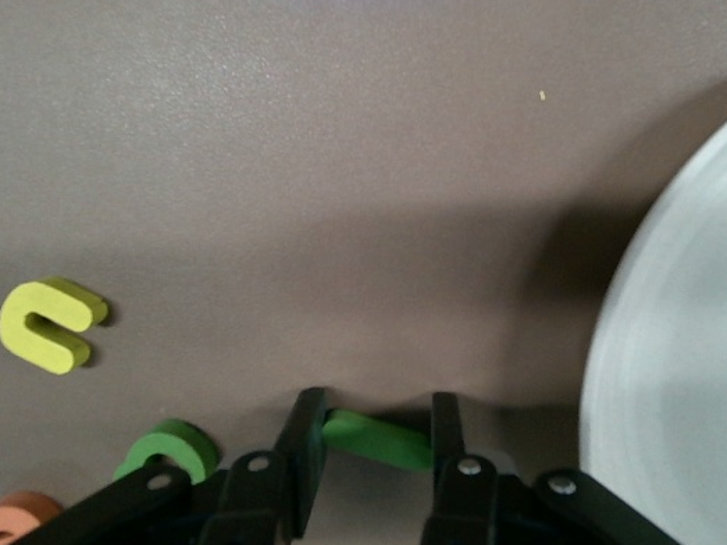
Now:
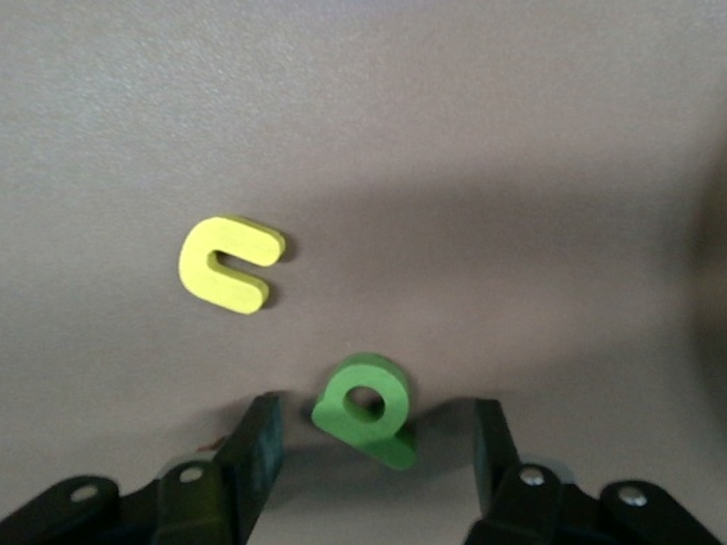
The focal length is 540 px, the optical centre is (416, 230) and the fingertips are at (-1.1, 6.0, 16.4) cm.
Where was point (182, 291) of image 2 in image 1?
[0, 348]
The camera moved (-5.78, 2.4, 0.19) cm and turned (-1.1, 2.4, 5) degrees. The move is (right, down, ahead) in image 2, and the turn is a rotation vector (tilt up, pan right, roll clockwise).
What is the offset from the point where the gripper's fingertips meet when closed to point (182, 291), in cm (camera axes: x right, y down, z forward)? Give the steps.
Same point in image 1: (0, 348)
Lens distortion: small
With the camera's turn undone = (0, 348) rotated by (1.1, -2.4, -5) degrees = (-23, 379)
Disparity in x = -23 − 182 = -205 px
Pixels from centre = -23 − 416 = -439 px
Depth = (focal length × move right − pixels from centre × move ahead) ÷ disparity = (540 × (-5.78) − (-439) × 0.19) ÷ (-205) = (-3121.2 − (-83.41)) ÷ (-205) = -3037.79 ÷ (-205) = 14.8 cm
Right of the camera = (x − centre x) × depth ÷ focal length = (182 − 416) × 14.8 ÷ 540 = -6.4 cm
Down from the camera = (y − centre y) × depth ÷ focal length = (291 − 230) × 14.8 ÷ 540 = 1.7 cm
Offset = (right, down, depth) − fingertips = (-6.4, 1.7, 14.8) − (-1.1, 6.0, 16.4) = (-5.3, -4.3, -1.6) cm
Would the fingertips close on that exact spot? no
